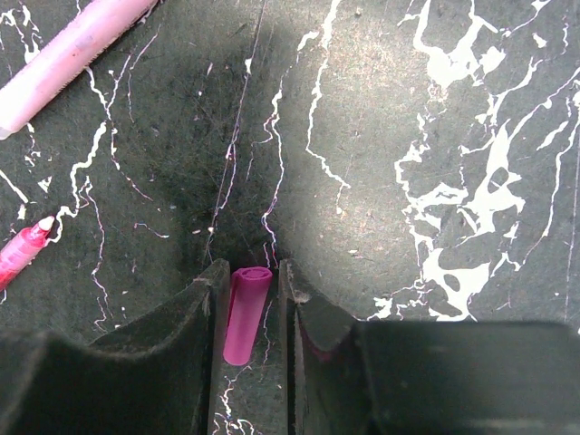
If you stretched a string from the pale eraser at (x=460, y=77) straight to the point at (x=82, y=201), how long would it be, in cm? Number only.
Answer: Not in the image.
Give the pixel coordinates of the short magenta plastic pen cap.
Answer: (x=246, y=317)
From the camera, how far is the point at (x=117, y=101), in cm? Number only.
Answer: 12.8
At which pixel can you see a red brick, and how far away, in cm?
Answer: Can't see any red brick.
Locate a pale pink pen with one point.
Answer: (x=60, y=59)
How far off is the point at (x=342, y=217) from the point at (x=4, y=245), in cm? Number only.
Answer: 12.8
